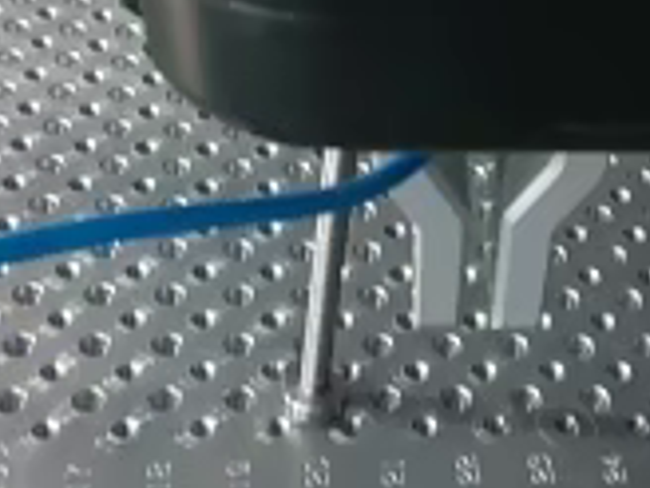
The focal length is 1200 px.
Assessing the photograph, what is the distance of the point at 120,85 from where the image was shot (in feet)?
1.410

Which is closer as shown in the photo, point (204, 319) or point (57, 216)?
point (204, 319)

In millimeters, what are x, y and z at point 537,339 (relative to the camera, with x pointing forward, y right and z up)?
(351, 62, -28)

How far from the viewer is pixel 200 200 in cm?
38.7

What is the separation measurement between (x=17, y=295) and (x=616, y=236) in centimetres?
18.8

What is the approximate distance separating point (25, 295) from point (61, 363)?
0.031 metres

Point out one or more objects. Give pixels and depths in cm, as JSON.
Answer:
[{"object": "thin metal post", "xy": [323, 287], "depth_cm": 29.6}]

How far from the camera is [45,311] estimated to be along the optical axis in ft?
1.136

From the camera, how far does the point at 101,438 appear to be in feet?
1.034

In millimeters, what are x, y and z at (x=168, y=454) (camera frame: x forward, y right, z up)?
(312, -40, -54)

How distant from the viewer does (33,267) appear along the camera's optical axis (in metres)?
0.360

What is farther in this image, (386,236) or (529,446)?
(386,236)

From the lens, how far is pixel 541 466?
1.041ft

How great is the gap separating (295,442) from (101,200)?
11.2 cm

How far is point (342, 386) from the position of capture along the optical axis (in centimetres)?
33.2

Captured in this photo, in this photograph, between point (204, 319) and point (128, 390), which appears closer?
point (128, 390)

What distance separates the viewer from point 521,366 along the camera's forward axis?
1.126 feet

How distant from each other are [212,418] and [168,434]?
12mm
